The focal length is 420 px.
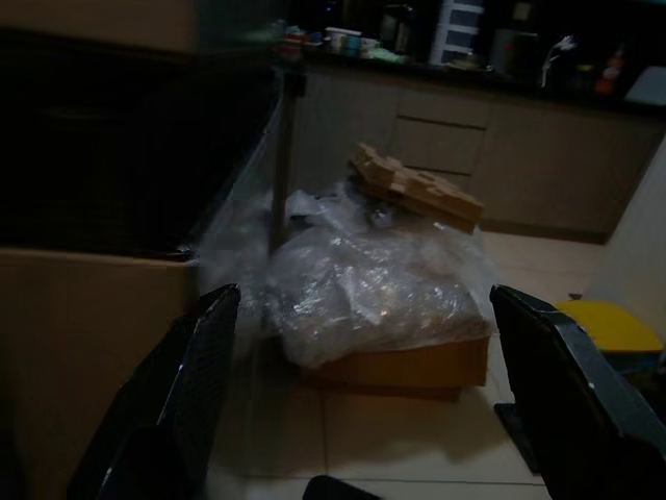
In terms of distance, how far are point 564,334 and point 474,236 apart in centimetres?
111.8

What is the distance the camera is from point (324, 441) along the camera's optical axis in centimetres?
104.1

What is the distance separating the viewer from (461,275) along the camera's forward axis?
1.080m

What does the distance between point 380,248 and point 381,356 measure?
0.264 meters

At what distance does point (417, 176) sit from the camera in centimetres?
112.2

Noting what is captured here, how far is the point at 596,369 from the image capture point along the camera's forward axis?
0.234 feet

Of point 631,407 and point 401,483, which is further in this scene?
point 401,483

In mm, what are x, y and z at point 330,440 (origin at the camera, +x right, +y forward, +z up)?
(-14, 1044, -480)

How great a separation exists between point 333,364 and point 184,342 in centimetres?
98.1

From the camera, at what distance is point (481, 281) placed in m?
1.095

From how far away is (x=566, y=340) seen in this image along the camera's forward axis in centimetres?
7.7

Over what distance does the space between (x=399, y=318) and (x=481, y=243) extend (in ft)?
1.177

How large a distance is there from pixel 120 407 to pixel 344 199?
1059 mm

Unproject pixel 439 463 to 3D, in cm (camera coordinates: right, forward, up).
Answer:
(26.2, 104.3, -53.8)

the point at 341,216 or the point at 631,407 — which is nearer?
the point at 631,407

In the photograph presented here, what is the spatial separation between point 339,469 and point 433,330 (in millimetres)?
397

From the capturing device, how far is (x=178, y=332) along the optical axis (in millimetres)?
79

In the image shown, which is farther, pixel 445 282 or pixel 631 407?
pixel 445 282

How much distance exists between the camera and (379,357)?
101.4 cm

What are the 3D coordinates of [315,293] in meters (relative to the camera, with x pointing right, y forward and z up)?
(-0.044, 0.924, -0.096)

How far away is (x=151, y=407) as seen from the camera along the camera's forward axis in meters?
0.066
